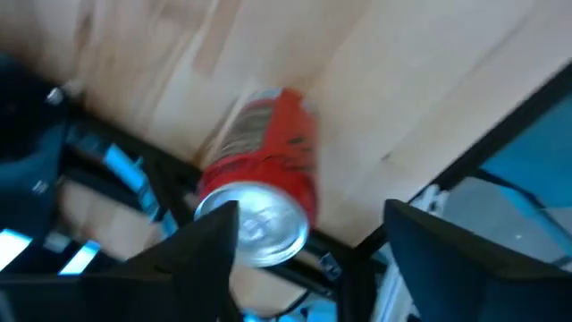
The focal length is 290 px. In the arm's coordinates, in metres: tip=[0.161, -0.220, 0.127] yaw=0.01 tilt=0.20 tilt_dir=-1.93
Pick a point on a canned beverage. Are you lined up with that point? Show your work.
Canned beverage: at (261, 173)
Going straight down, the gripper lands at: (314, 97)
Offset right in the image ≈ -0.024 m
Offset up in the image ≈ 0.002 m
Image right, in the arm's axes = (cos(yaw), sin(yaw)) = (cos(0.01), sin(0.01)) = (1.000, 0.010)
Image up, in the arm's axes = (-sin(yaw), cos(yaw)) = (-0.010, 1.000)
Move = offset right * image right + offset up * image up = -0.024 * (1.000, 0.010) + 0.002 * (-0.010, 1.000) = (-0.024, 0.002) m
Target = tip + move = (0.161, -0.220) + (-0.024, 0.002) = (0.137, -0.218) m
Distance to move = sqrt((-0.024)^2 + 0.002^2) = 0.024 m
Lined up (within 0.02 m)? 0.024 >= 0.02, so no
